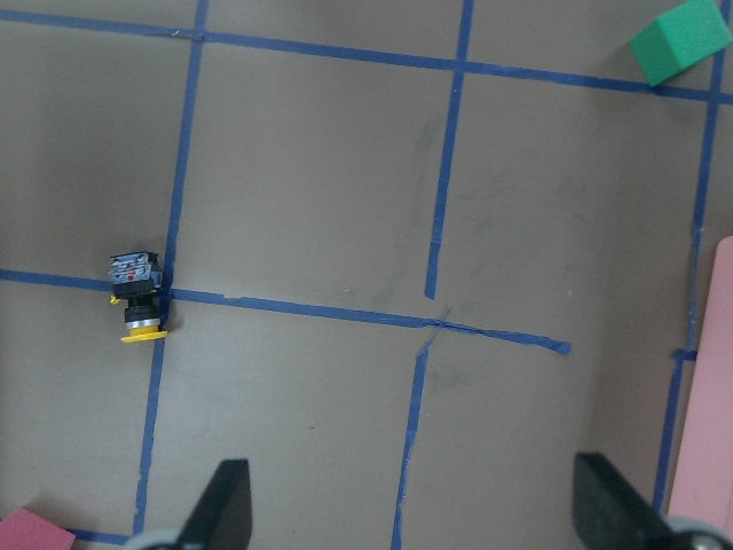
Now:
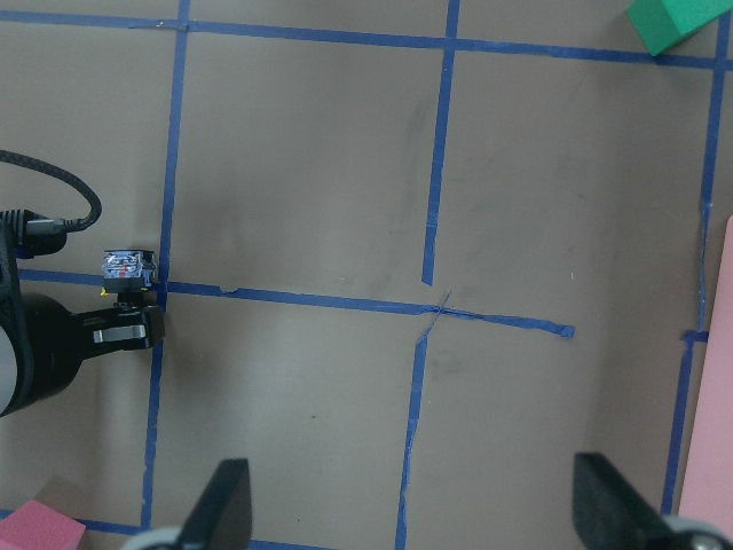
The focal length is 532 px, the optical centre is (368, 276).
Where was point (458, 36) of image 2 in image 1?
[468, 58]
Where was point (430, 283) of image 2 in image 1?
[432, 297]
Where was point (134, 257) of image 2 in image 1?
[141, 259]
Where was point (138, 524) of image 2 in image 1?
[129, 533]
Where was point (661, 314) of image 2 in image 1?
[653, 334]
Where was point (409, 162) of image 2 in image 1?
[416, 178]
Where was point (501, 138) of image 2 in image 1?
[505, 158]
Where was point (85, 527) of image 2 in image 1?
[75, 537]
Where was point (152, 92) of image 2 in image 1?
[163, 99]
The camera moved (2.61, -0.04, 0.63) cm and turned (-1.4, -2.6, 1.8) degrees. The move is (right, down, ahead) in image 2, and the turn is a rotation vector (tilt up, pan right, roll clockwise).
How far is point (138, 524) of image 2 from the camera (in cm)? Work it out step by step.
In image 1: (129, 533)
Lens distortion: small
With the camera's turn undone = (129, 533) rotated by (1.4, 2.6, -1.8) degrees = (168, 519)
Disparity in x = 168 - 138 = 30 px
Pixels from centre = 168 - 368 = -200 px
Depth = (focal length × move right - pixels from centre × move ahead) / disparity = (532 × 2.61 - (-200) × 0.63) / 30 = (1388.52 - (-126)) / 30 = 1514.52 / 30 = 50.5 cm
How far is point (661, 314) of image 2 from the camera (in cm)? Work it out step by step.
In image 1: (653, 334)
Lens distortion: small
With the camera's turn undone = (653, 334) rotated by (1.4, 2.6, -1.8) degrees = (686, 313)
Disparity in x = 686 - 661 = 25 px
Pixels from centre = 686 - 368 = 318 px
Depth = (focal length × move right - pixels from centre × move ahead) / disparity = (532 × 2.61 - 318 × 0.63) / 25 = (1388.52 - 200.34) / 25 = 1188.18 / 25 = 47.5 cm
